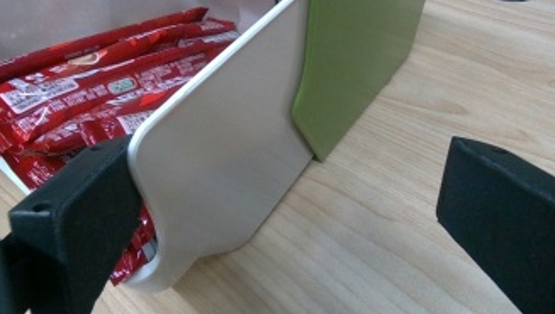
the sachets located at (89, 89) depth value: 16 cm.
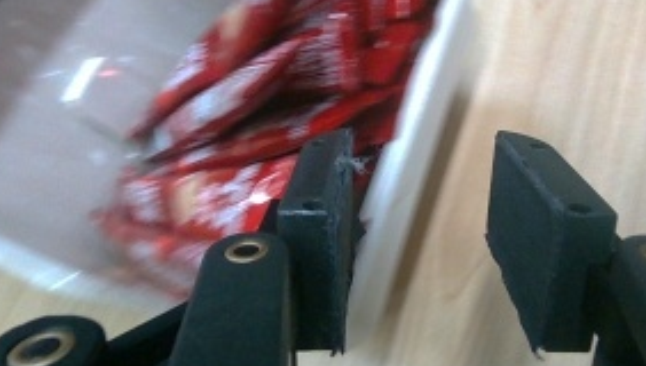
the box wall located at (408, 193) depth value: 14 cm.
